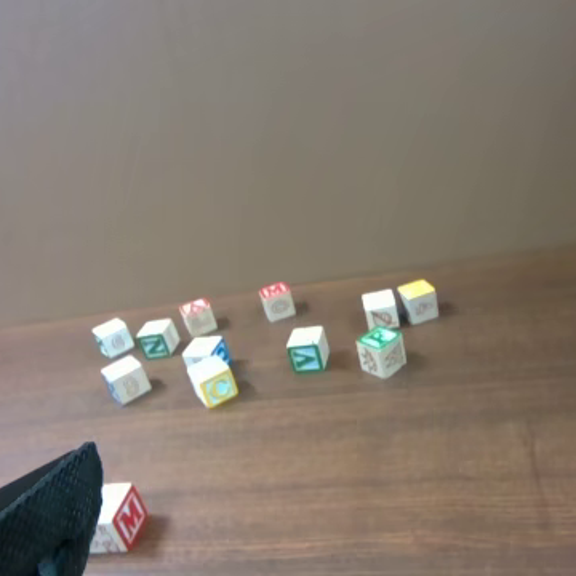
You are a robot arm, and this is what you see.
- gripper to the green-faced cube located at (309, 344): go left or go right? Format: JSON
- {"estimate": "left"}
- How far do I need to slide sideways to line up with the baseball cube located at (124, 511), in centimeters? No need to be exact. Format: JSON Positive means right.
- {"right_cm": -14}
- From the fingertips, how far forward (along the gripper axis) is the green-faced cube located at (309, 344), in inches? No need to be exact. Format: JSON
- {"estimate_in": 13}
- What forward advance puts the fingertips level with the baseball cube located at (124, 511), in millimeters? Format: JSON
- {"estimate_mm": 164}
